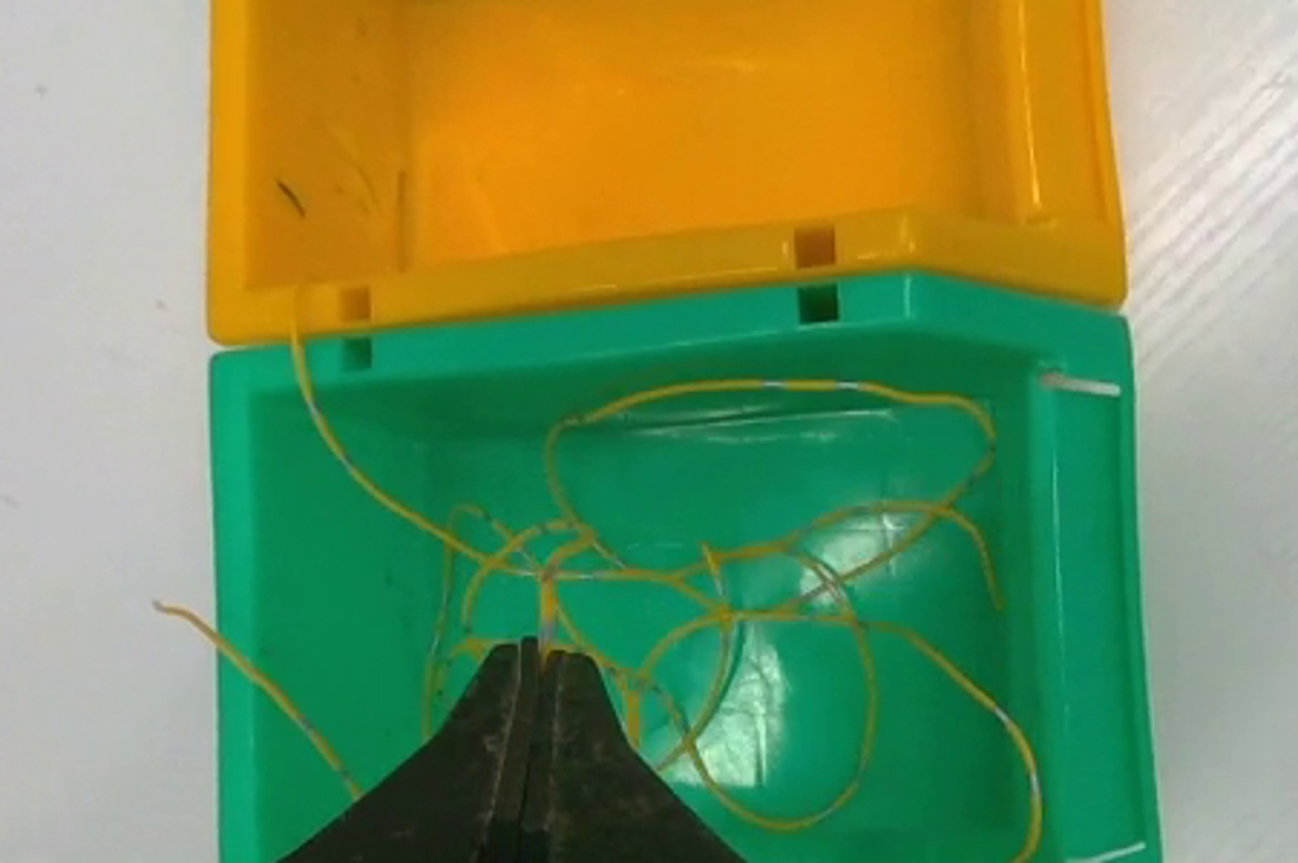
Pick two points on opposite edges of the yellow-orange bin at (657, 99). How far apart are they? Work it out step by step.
Real size ~ 17.9 cm
Opposite edges: (214, 92), (1106, 92)
Apparent size = 1106 - 214 = 892 px
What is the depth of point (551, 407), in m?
0.24
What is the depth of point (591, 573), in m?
0.28
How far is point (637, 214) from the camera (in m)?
0.28
